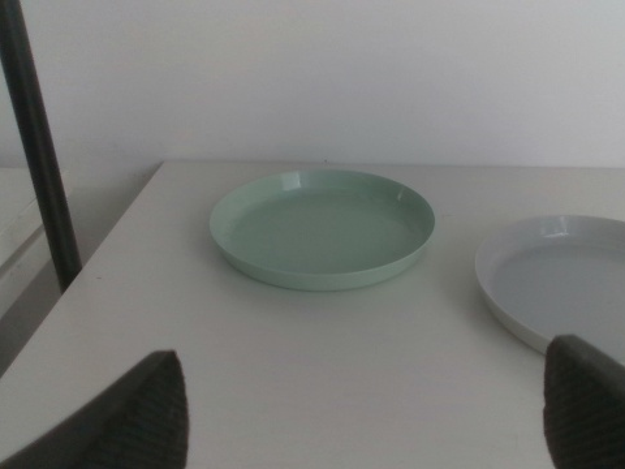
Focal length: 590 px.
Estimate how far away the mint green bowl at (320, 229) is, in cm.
50.7
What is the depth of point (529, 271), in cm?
46.8
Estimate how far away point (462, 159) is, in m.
0.662
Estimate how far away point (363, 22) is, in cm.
58.6
